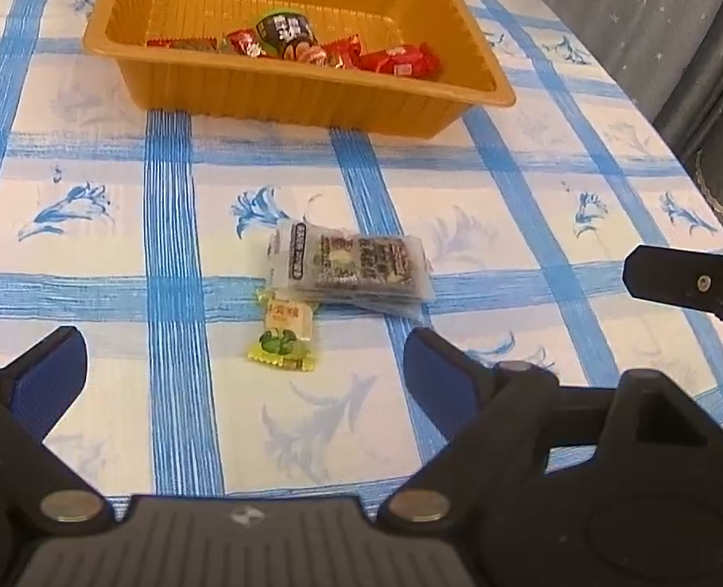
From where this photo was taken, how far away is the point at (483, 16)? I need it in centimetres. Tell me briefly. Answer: The camera is separated from the point at (483, 16) by 55.9 centimetres.
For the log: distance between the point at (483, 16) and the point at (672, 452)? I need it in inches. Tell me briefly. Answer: From the point at (483, 16) to the point at (672, 452) it is 22.8 inches.
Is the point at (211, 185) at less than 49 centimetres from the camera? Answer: yes
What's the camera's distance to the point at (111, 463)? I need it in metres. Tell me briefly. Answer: The camera is separated from the point at (111, 463) by 0.225 metres.
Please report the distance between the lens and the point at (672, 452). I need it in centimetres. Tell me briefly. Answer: Relative to the camera, the point at (672, 452) sits at a depth of 7.4 centimetres.
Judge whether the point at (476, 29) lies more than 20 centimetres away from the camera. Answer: yes
